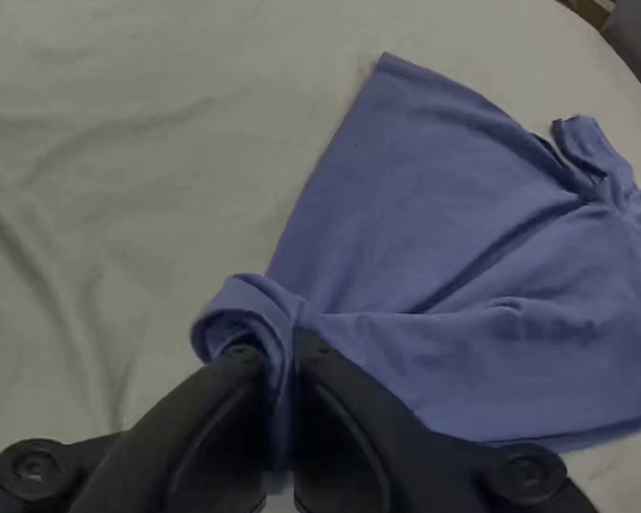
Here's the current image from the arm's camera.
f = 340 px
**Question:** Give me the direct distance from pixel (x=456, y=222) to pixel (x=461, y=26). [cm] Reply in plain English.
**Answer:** I get 41.1 cm.

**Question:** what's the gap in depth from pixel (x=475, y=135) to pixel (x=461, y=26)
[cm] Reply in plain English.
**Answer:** By about 13.8 cm.

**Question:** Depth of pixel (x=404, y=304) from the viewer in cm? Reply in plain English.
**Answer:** Around 18.7 cm.

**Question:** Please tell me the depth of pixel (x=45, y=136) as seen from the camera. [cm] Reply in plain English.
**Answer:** Pixel (x=45, y=136) sits about 20.0 cm away.

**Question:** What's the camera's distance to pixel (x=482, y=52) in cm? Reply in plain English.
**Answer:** About 40.0 cm.

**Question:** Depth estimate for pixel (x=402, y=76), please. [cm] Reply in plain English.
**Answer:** Close to 30.2 cm.

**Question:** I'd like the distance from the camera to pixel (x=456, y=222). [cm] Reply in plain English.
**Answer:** Roughly 22.0 cm.

